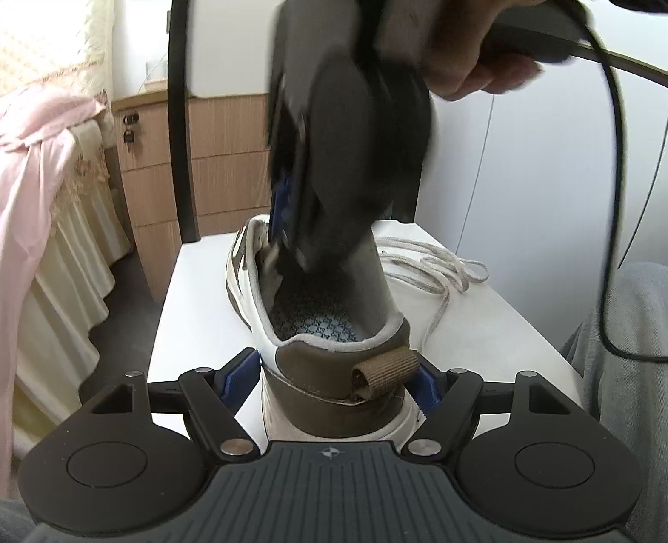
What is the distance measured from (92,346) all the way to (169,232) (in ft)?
1.120

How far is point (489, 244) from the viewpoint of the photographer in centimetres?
60.9

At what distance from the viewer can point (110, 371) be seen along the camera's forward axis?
0.619 meters

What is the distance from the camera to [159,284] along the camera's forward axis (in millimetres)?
766

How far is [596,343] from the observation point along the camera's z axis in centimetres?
21.0

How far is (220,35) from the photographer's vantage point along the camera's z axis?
0.284m

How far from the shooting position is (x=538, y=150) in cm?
44.5

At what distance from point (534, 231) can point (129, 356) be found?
0.946m

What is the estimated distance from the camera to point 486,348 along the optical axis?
262 millimetres

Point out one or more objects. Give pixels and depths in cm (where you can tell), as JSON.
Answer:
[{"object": "loose off-white lace", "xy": [437, 267]}, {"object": "white tabletop", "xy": [194, 318], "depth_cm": 27.2}]

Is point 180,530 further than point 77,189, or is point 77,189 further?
point 77,189

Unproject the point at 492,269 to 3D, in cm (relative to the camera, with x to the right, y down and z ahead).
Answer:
(33.3, -0.5, 61.4)

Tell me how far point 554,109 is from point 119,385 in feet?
2.013

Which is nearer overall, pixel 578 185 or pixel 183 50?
pixel 183 50

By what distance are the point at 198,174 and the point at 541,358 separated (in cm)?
71.7

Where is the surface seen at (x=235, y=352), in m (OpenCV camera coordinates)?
(-0.080, 0.065, 0.245)

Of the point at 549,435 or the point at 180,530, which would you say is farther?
the point at 549,435

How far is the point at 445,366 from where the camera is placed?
245 millimetres
